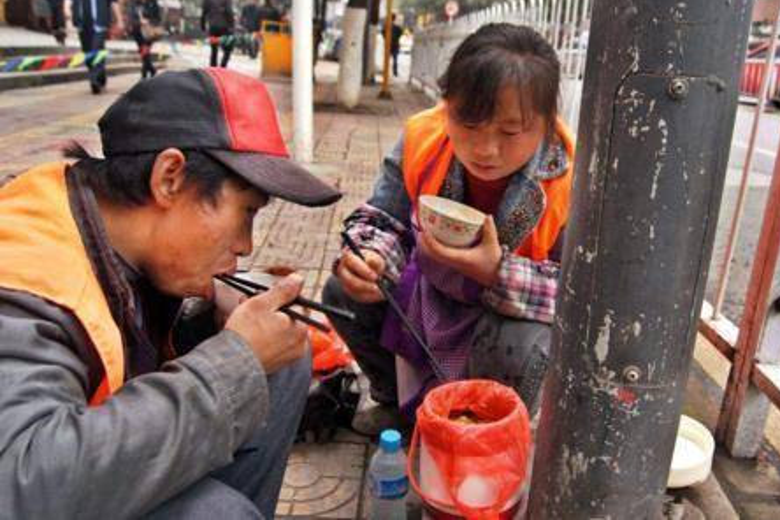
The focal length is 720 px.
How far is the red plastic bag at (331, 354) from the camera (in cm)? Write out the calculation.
Edge pixels: (331, 329), (331, 373)
Real size: about 13.9 cm
Apparent size = 373 - 329 = 44 px
Depth = focal length * real size / apparent size = 720 * 13.9 / 44 = 227.5 cm
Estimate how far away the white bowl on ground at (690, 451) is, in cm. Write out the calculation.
Edge pixels: (690, 416), (676, 488)
Real size: about 19.9 cm
Apparent size = sqrt((690 - 676)^2 + (488 - 416)^2) = 73 px
Depth = focal length * real size / apparent size = 720 * 19.9 / 73 = 196.3 cm
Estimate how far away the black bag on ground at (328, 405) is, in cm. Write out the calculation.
Edge pixels: (341, 369), (320, 443)
Real size: about 23.4 cm
Apparent size = sqrt((341 - 320)^2 + (443 - 369)^2) = 77 px
Depth = focal length * real size / apparent size = 720 * 23.4 / 77 = 218.8 cm
